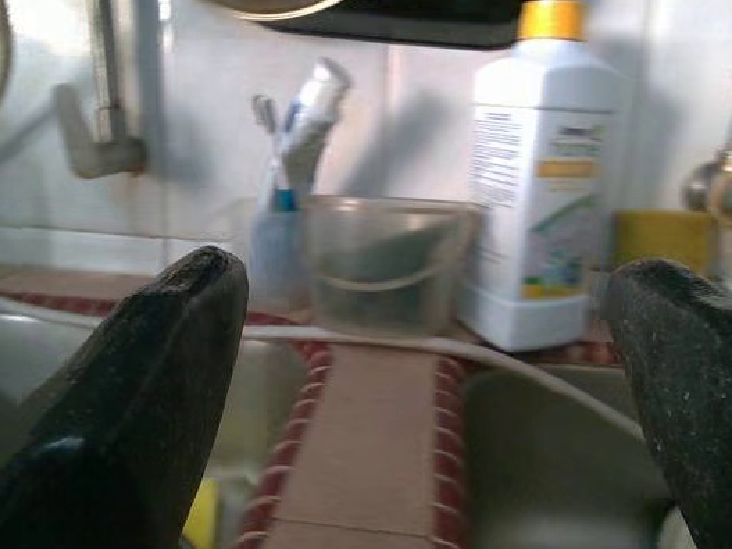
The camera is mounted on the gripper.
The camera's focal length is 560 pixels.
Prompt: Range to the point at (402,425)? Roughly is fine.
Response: 296 mm

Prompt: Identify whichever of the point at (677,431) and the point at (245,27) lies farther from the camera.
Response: the point at (245,27)

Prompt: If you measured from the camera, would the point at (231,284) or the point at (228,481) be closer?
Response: the point at (231,284)

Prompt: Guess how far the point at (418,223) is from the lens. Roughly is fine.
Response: 357 mm

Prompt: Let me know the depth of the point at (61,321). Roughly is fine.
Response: 426 mm

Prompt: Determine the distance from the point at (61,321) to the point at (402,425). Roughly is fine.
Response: 284 mm

